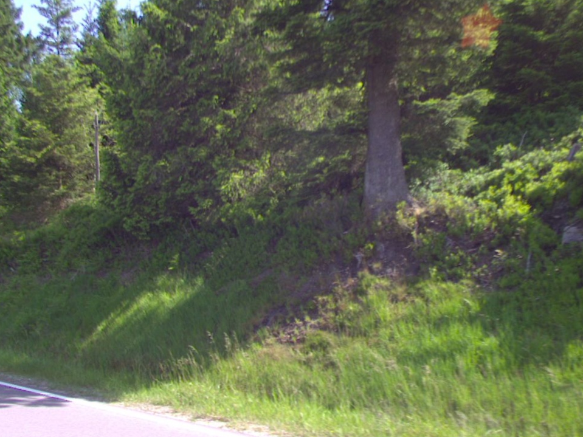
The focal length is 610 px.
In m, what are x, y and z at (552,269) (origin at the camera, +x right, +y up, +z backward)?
(3.69, -0.71, -8.80)

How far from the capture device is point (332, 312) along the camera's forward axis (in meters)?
10.1

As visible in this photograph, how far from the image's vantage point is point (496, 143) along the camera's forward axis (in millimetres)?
12979

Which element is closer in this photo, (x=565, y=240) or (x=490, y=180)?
(x=565, y=240)

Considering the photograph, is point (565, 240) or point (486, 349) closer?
point (486, 349)

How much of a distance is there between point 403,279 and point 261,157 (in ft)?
17.8

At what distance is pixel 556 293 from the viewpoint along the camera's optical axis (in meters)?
8.47

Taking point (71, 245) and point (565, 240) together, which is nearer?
point (565, 240)

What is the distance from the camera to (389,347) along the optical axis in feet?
28.9

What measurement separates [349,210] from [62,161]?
562 inches

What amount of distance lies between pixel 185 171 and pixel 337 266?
17.8 ft

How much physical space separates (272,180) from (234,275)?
8.38 feet

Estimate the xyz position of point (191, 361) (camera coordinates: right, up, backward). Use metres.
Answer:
(-1.74, -2.43, -10.35)

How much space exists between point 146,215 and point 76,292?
2719 millimetres

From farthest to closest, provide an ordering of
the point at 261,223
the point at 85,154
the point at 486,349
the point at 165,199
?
the point at 85,154 > the point at 165,199 > the point at 261,223 > the point at 486,349

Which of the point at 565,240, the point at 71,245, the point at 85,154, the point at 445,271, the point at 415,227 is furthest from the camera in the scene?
the point at 85,154

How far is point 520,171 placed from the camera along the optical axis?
10.5 metres

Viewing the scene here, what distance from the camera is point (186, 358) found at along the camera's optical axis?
10.5 metres

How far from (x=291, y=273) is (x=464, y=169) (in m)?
4.32

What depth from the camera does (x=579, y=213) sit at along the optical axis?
964 centimetres

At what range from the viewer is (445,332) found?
28.4 ft

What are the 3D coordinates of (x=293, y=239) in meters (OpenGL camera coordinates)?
(0.03, -0.41, -11.85)

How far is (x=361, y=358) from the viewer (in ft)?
28.8
